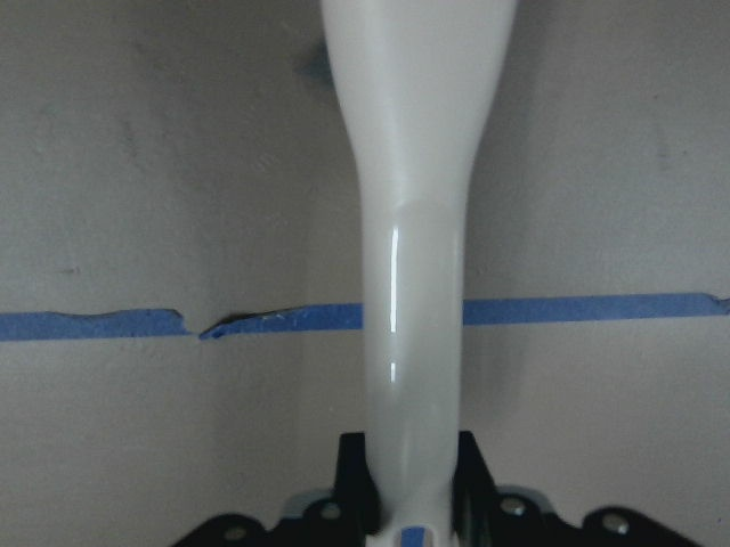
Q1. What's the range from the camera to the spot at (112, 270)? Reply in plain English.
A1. Relative to the camera, the spot at (112, 270) sits at a depth of 16.3cm.

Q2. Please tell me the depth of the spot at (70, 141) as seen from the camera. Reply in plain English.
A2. The distance from the camera to the spot at (70, 141) is 14.7cm.

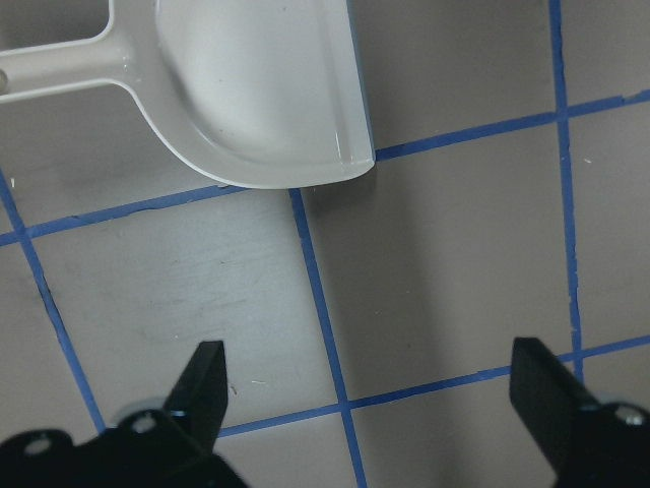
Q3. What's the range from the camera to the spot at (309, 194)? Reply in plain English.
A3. Relative to the camera, the spot at (309, 194) sits at a depth of 40.5cm.

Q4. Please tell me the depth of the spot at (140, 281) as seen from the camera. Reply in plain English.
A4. The distance from the camera to the spot at (140, 281) is 41.1cm.

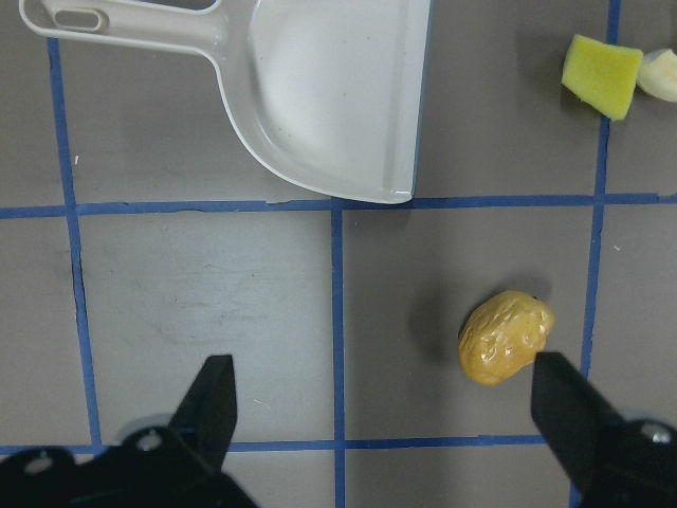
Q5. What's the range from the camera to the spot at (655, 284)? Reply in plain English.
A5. Relative to the camera, the spot at (655, 284) sits at a depth of 45.9cm.

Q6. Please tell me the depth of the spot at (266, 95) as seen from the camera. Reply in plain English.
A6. The distance from the camera to the spot at (266, 95) is 42.5cm.

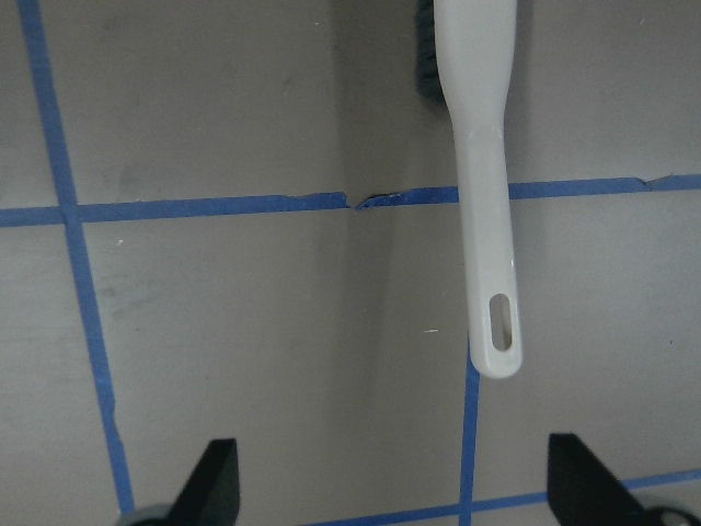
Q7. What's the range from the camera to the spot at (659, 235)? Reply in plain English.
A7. Relative to the camera, the spot at (659, 235) sits at a depth of 37.1cm.

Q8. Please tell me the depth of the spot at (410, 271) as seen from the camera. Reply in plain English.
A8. The distance from the camera to the spot at (410, 271) is 35.4cm.

